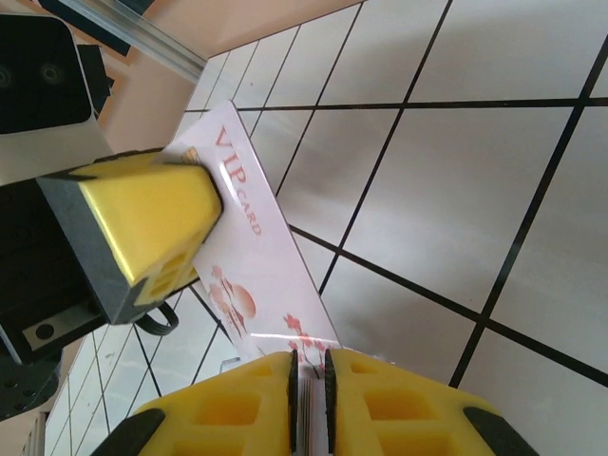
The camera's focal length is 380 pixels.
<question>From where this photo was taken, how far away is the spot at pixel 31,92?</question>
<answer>14.5 centimeters, roughly.</answer>
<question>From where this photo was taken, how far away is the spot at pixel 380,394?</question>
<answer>6.9 centimeters, roughly.</answer>
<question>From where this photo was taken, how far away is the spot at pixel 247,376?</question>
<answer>7.5 centimeters, roughly.</answer>
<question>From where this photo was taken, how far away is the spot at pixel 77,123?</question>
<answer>15.8 centimeters, roughly.</answer>
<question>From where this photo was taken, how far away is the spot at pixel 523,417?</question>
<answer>13.5 centimeters, roughly.</answer>
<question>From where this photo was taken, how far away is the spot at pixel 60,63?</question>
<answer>15.0 centimeters, roughly.</answer>
